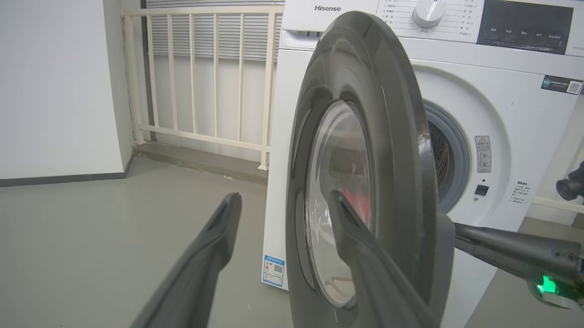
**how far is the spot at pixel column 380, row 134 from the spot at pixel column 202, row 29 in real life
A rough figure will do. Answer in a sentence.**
As the crow flies, the spot at pixel column 202, row 29 to the spot at pixel column 380, row 134 is 1704 mm.

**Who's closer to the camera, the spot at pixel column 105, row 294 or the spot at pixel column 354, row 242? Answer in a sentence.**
In the depth comparison of the spot at pixel column 105, row 294 and the spot at pixel column 354, row 242, the closer one is the spot at pixel column 354, row 242.

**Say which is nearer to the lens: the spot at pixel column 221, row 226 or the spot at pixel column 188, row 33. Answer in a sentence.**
In this photo, of the spot at pixel column 221, row 226 and the spot at pixel column 188, row 33, the one closer to the camera is the spot at pixel column 221, row 226.

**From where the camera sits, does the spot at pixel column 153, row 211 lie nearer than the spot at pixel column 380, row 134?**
no

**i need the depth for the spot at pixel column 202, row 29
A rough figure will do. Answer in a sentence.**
From the lens, the spot at pixel column 202, row 29 is about 1424 mm away.

